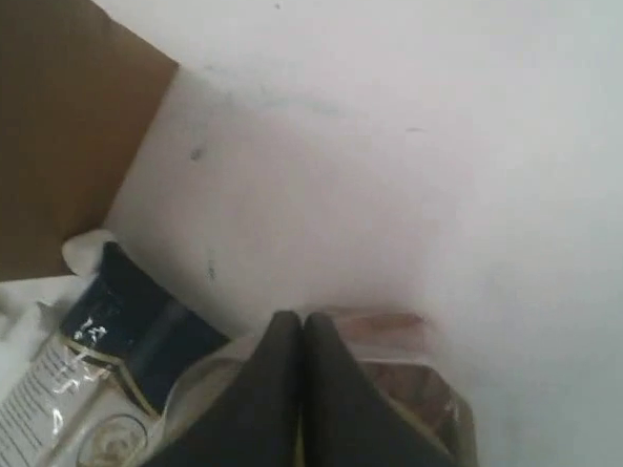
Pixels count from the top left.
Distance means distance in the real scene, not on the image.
Between pixel (91,444) and pixel (323,254), the distance is 16 cm.
Pixel (323,254) lies at roughly 29 cm from the camera.
Seen from the camera, pixel (562,346) lies at a depth of 26 cm.
Of pixel (26,297) and pixel (557,226), the shallower in depth is pixel (557,226).
distance from pixel (226,0) to pixel (562,346) is roughly 27 cm
